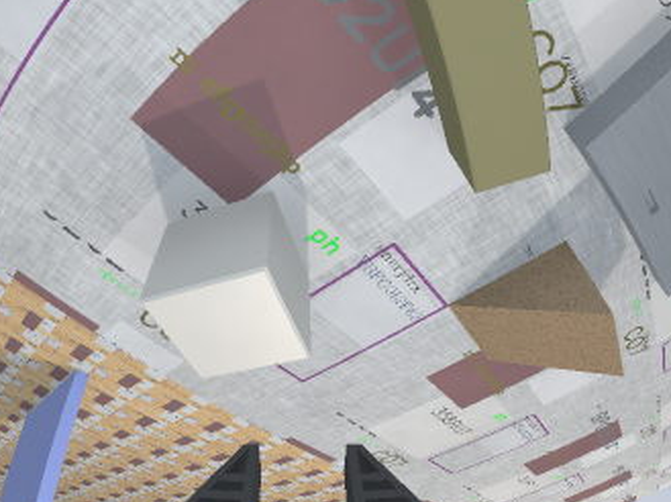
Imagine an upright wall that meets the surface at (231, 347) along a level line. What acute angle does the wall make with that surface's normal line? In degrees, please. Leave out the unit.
0
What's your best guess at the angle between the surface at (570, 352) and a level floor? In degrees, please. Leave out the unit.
36
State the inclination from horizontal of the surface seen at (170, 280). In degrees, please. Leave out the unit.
89
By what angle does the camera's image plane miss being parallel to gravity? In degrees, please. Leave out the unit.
52
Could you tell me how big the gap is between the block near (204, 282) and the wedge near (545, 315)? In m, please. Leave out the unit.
0.077
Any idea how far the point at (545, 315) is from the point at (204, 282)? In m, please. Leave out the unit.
0.153
